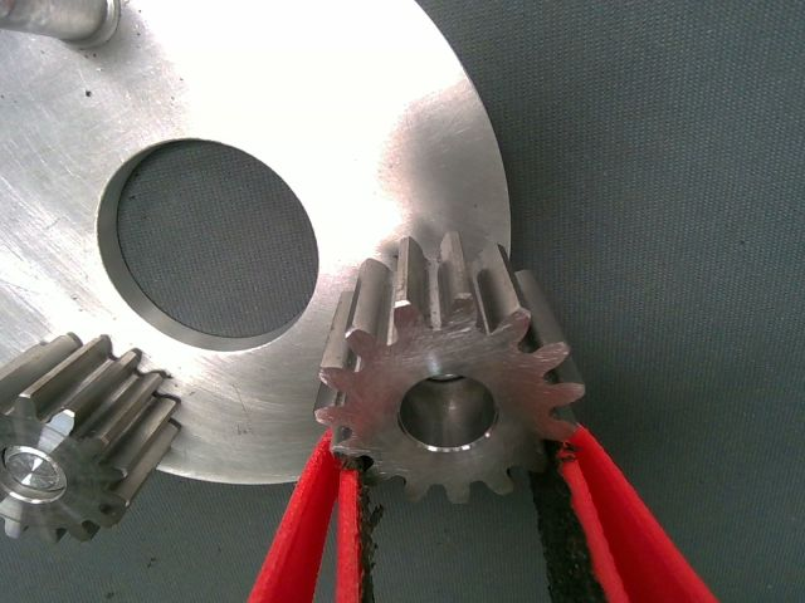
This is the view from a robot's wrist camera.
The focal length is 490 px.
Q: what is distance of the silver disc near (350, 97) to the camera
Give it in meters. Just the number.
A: 0.096
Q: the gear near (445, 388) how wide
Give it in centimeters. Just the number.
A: 3.7
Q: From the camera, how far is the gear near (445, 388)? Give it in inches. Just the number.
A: 3.4
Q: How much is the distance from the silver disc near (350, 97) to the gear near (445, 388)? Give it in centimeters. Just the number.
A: 6.0
